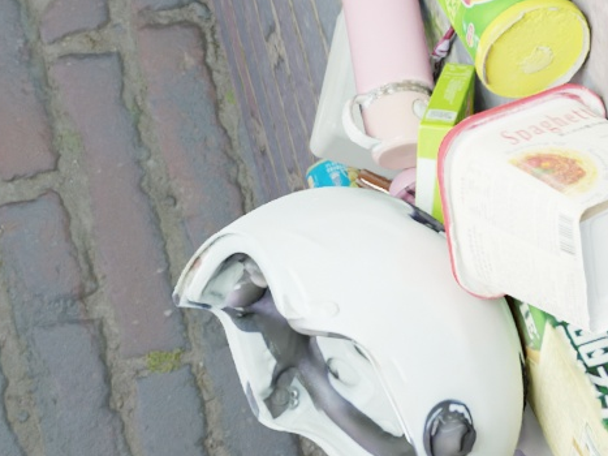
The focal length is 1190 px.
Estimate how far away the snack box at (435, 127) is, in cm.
88.9
